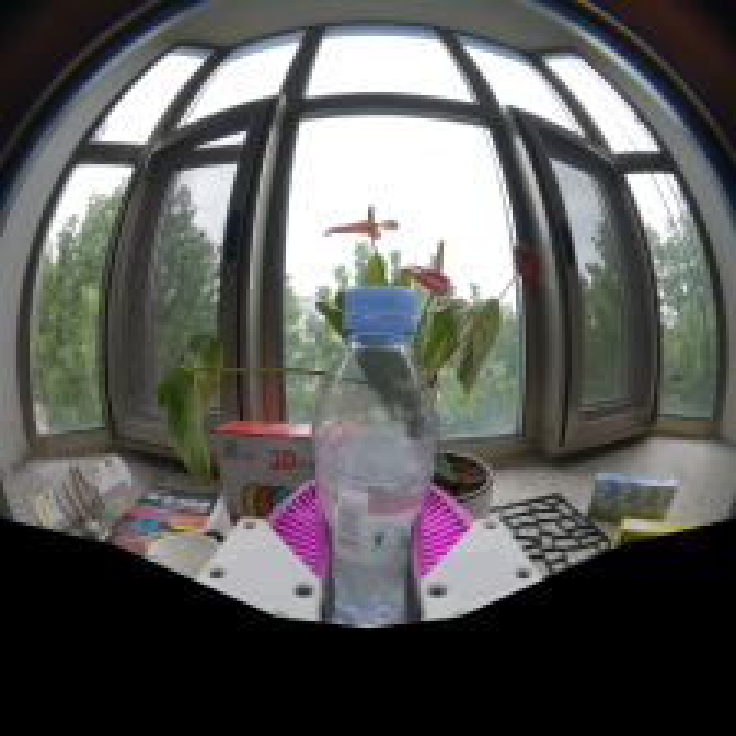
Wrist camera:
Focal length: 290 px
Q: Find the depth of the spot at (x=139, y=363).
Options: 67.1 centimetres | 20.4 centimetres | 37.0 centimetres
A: 67.1 centimetres
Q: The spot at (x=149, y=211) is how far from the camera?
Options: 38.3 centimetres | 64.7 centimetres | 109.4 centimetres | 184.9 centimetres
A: 64.7 centimetres
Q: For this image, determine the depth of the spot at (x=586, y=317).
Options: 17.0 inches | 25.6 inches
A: 25.6 inches
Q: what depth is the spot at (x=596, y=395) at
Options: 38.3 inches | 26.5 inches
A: 26.5 inches
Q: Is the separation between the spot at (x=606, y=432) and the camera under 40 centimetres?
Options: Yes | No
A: No
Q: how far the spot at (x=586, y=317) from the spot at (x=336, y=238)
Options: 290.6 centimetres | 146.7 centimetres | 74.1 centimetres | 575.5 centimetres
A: 74.1 centimetres
